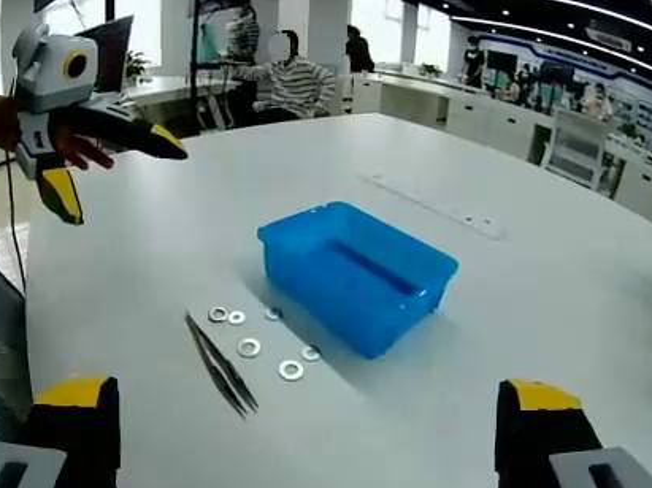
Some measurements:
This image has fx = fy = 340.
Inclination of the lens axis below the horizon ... 32 deg
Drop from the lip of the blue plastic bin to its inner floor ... 5.1 cm
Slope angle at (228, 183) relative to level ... 0 deg
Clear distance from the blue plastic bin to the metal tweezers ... 8.4 cm
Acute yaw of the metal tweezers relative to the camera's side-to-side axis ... 52 deg
